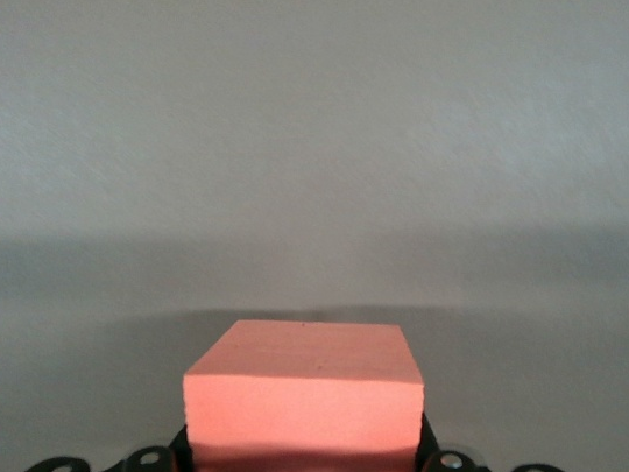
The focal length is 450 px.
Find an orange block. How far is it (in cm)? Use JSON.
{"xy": [303, 411], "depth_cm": 11.4}
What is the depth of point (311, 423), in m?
0.11
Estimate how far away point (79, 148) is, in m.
0.22
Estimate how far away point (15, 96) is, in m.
0.21
